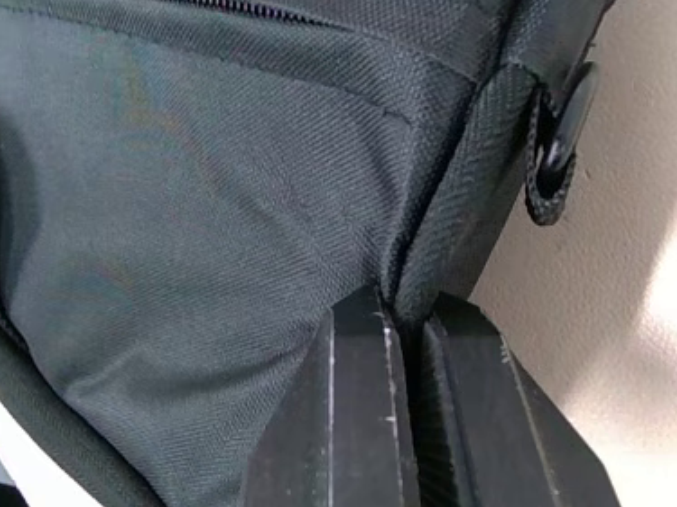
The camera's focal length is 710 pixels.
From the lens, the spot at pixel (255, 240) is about 10.9 cm away.
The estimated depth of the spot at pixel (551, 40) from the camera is 8.4 cm.
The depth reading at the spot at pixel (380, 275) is 9.0 cm.
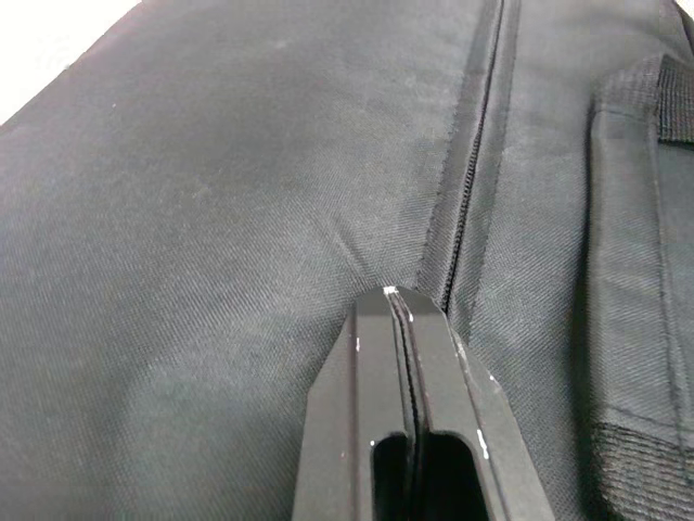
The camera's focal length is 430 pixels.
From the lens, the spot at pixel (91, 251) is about 10.8 cm away.
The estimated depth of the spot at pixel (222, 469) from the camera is 7.8 cm.
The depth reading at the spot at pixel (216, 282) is 10.1 cm.
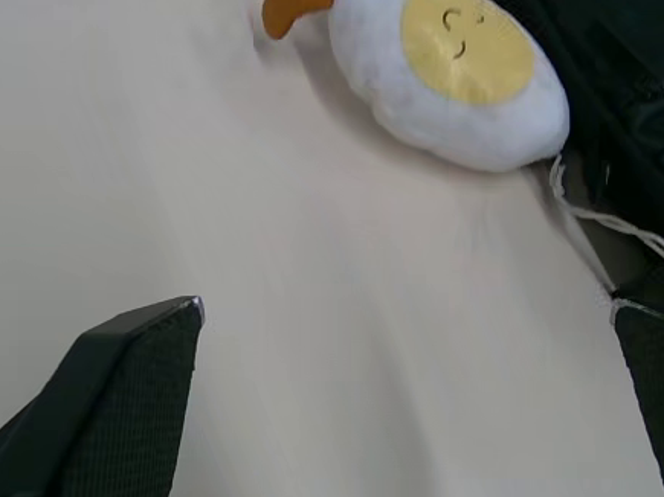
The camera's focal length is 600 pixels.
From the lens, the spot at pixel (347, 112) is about 23.0 cm away.
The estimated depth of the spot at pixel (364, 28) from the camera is 20.8 cm.
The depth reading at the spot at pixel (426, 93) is 20.3 cm.
